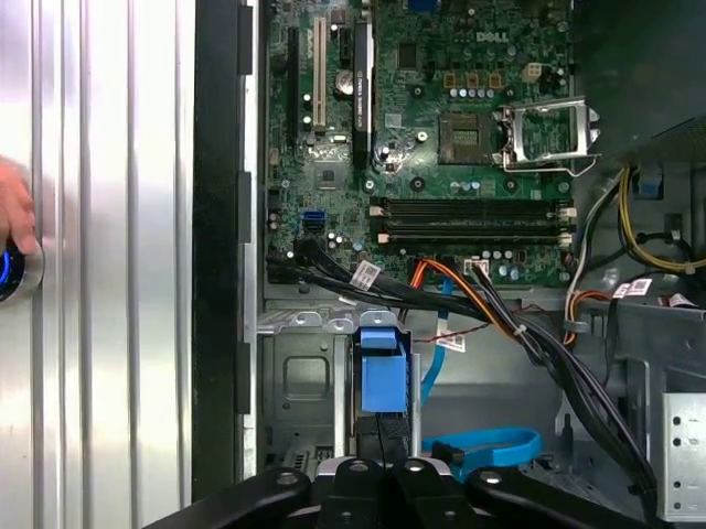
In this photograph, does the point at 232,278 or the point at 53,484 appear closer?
the point at 232,278

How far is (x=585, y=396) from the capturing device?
9.96 inches

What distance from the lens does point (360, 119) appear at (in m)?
0.280

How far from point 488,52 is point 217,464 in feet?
1.143

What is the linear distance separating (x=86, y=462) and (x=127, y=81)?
1.052 ft

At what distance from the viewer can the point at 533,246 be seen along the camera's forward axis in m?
0.350

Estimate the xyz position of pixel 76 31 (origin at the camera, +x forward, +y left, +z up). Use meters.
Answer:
(0.363, 0.229, 0.200)

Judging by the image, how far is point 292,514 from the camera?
0.334 ft

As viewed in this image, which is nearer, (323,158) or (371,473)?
(371,473)

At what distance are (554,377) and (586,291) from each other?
0.276ft

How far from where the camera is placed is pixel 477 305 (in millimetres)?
298

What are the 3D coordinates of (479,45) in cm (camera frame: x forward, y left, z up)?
(35.2, -10.5, 18.1)

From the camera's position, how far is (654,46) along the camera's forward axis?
0.269m

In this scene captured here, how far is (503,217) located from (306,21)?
0.223 m

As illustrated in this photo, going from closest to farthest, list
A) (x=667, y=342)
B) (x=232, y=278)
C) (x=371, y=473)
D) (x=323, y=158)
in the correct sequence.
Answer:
(x=371, y=473)
(x=232, y=278)
(x=667, y=342)
(x=323, y=158)

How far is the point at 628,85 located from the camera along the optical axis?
0.958ft

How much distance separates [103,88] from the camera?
36.3cm
